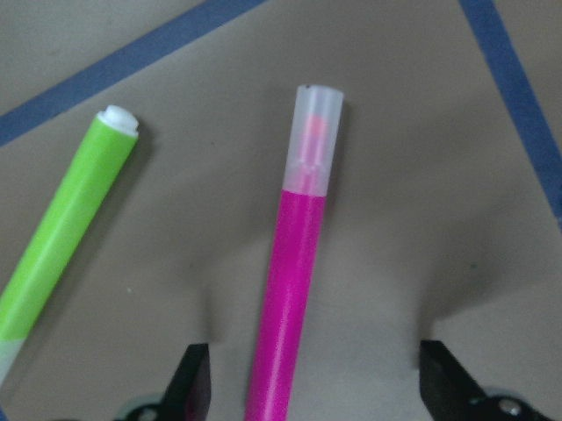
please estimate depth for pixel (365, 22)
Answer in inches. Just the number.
5.5
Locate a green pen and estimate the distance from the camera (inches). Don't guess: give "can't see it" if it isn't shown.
(66, 228), 5.7 in
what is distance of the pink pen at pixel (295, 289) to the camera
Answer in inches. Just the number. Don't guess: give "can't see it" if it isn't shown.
5.6
